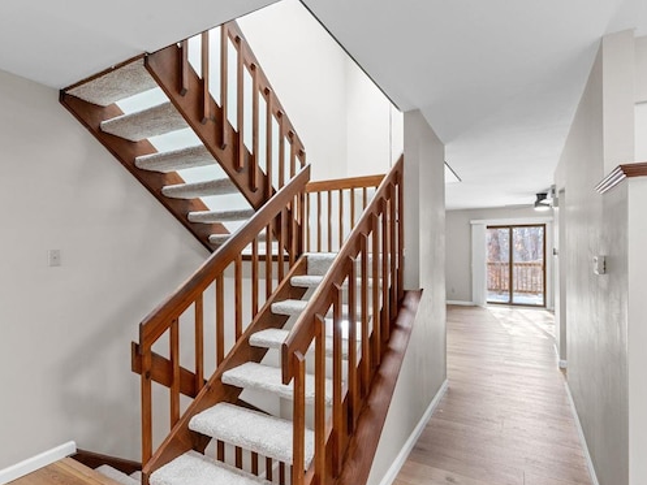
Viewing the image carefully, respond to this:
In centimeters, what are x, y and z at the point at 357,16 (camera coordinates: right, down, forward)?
(14, -95, 160)

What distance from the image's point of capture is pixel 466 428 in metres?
2.69

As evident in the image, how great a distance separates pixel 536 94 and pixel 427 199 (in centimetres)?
94

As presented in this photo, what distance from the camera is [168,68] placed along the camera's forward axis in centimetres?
201

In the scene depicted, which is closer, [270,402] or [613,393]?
[613,393]

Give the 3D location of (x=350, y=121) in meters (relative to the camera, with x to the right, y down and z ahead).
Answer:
(0.37, -1.59, 4.96)

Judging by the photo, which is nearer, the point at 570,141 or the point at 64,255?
the point at 64,255

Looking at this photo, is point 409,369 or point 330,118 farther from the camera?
point 330,118

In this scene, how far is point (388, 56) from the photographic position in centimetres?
193

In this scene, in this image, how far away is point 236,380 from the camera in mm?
2057

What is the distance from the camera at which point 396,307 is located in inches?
97.0

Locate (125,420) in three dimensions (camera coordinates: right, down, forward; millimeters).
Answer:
(-1350, 1221, 2501)

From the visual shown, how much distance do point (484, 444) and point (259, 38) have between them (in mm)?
4009

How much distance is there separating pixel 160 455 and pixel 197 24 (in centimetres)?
200

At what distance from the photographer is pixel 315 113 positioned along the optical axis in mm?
4460

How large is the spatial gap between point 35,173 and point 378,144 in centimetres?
356

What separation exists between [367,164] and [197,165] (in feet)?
9.05

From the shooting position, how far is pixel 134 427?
101 inches

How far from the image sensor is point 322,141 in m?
4.53

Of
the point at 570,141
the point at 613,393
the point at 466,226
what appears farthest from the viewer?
the point at 466,226

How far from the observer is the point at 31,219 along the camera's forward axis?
6.78ft

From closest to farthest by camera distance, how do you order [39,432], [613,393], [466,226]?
[613,393]
[39,432]
[466,226]

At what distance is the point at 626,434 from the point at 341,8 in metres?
2.01
